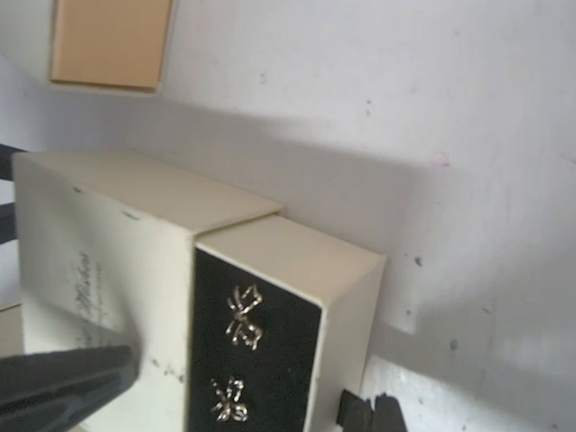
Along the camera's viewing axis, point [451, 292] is 95 mm out.
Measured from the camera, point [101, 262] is 115 mm away.
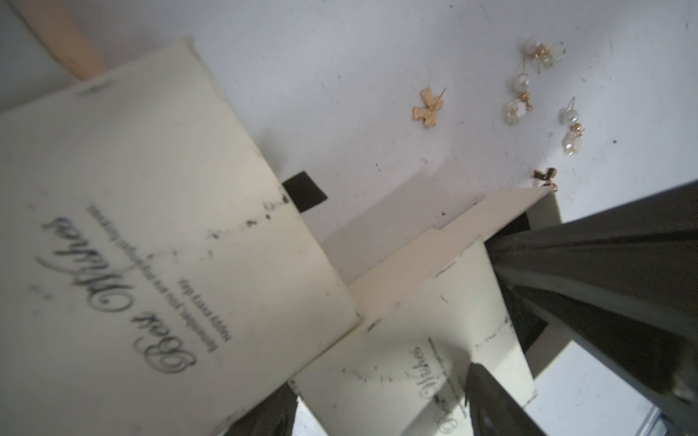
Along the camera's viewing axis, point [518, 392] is 106 mm out.
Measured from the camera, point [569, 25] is 145 mm away.
